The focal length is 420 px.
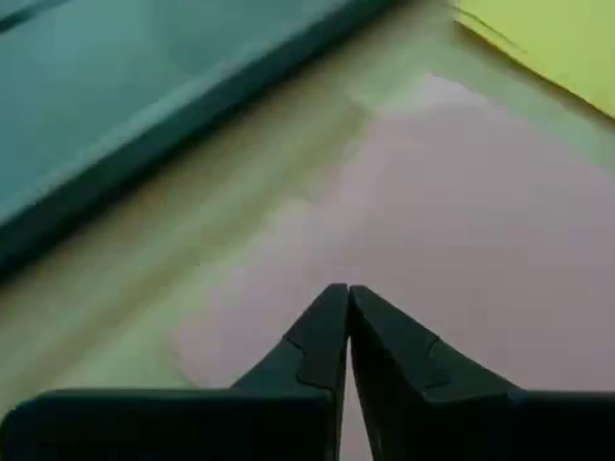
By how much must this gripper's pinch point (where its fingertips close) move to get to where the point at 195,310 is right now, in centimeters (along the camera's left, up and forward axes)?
(6.3, -1.8, 8.7)

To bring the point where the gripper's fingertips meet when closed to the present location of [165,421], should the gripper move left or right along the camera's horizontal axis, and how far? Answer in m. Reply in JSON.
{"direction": "left", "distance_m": 0.021}

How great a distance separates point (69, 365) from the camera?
0.597ft

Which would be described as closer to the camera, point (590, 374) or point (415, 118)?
point (590, 374)

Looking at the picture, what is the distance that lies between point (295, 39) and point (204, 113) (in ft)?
0.274

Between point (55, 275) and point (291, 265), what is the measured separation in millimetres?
115

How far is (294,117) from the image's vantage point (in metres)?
0.258

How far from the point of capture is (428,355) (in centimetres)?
6.8

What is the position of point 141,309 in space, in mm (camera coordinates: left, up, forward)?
(79, -37, 196)

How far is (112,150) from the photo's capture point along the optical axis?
0.228m

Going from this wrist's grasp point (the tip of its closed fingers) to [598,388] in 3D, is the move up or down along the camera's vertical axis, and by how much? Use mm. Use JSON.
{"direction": "down", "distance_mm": 53}

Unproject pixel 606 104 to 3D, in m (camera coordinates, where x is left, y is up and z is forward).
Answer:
(-0.200, 0.084, 0.276)

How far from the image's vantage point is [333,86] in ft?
0.895

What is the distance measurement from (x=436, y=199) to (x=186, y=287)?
14.3 cm

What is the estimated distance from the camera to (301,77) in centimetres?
27.6

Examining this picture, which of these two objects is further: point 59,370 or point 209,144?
point 209,144

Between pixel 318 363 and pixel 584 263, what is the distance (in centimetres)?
21.3

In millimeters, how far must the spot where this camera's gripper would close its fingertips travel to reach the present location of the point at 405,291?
106

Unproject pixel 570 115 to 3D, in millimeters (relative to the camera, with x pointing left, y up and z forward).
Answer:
(-173, 75, 271)

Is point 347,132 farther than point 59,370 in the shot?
Yes

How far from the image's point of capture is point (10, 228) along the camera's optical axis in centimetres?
20.7

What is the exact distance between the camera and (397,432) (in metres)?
0.067

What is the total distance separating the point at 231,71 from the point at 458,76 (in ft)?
0.500

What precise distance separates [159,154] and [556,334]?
0.758 ft

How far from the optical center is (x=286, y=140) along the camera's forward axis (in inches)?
9.81
